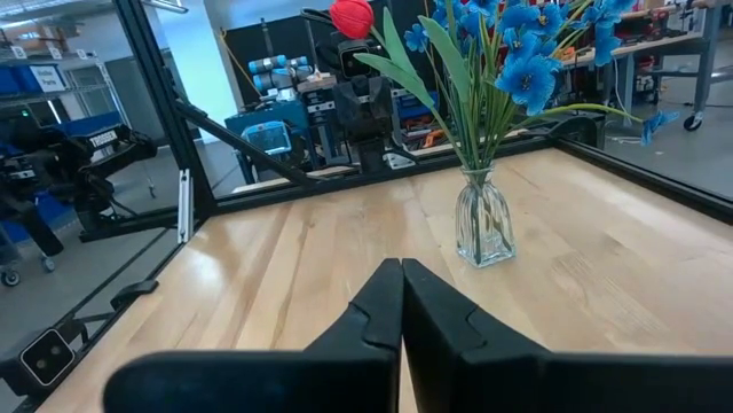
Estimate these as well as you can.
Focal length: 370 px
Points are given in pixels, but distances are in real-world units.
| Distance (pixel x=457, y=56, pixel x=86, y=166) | 770 millimeters |
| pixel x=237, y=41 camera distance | 4392 millimeters |
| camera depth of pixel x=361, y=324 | 66 millimeters |
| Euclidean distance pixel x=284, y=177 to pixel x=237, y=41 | 4329 millimeters |
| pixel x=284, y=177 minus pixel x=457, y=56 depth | 437 millimeters |
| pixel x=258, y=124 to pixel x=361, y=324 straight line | 2732 millimeters |
